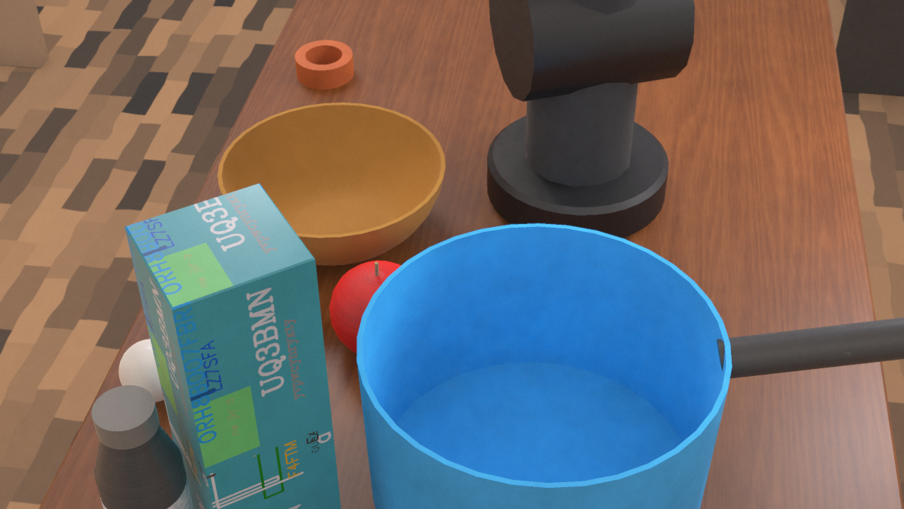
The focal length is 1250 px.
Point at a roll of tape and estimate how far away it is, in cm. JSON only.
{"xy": [332, 60], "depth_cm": 109.8}
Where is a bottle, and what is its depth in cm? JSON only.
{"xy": [136, 454], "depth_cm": 60.2}
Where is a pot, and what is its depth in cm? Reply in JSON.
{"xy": [561, 373], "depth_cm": 80.4}
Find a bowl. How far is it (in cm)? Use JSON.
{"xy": [340, 176], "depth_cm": 95.7}
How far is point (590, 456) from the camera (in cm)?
75.2
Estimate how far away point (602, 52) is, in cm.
81.8
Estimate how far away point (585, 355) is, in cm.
79.9
